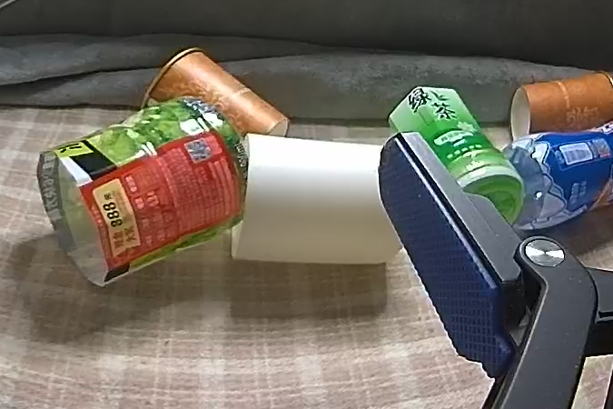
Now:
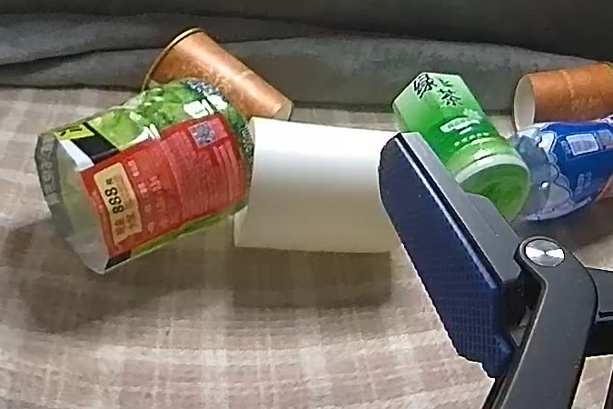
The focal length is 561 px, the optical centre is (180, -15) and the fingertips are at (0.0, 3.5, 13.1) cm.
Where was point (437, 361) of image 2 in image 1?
[433, 368]
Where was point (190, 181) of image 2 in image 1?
[186, 196]
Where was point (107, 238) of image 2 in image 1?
[106, 251]
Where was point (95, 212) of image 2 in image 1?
[95, 226]
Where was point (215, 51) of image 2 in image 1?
[213, 70]
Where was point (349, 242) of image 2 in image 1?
[345, 253]
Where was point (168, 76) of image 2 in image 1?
[166, 95]
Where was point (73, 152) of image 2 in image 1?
[72, 169]
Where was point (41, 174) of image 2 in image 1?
[43, 191]
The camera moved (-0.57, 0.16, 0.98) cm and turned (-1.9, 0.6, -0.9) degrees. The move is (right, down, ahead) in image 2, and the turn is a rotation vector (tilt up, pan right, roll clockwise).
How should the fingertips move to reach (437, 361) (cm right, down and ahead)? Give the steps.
In image 1: (433, 368)
Lens distortion: too large to triangulate
Depth by eye ≈ 21.1 cm
Right of the camera ≈ 12.9 cm
Down from the camera ≈ 18.7 cm
From the fingertips = (right, down, depth) − fingertips = (12.9, 18.7, 21.1) − (0.0, 3.5, 13.1) = (12.9, 15.2, 8.0) cm
Between the fingers? no
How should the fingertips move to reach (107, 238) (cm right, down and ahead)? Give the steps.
In image 1: (106, 251)
Lens distortion: too large to triangulate
Depth by eye ≈ 23.0 cm
Right of the camera ≈ -3.2 cm
Down from the camera ≈ 11.3 cm
From the fingertips = (right, down, depth) − fingertips = (-3.2, 11.3, 23.0) − (0.0, 3.5, 13.1) = (-3.2, 7.8, 9.9) cm
Between the fingers? no
